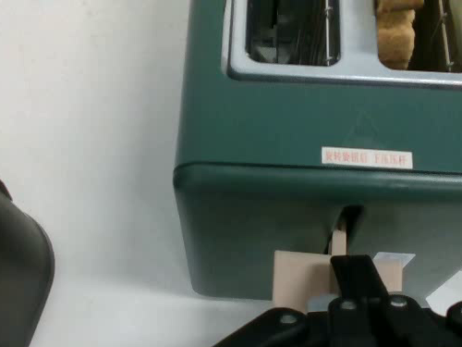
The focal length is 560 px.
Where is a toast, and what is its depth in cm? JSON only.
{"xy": [394, 36], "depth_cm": 20.5}
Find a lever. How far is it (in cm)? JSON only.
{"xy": [293, 278], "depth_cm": 21.2}
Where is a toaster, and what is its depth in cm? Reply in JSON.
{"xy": [353, 111], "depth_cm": 19.4}
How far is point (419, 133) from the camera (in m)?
0.192
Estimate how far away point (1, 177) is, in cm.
35.0
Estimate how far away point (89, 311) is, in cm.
31.8
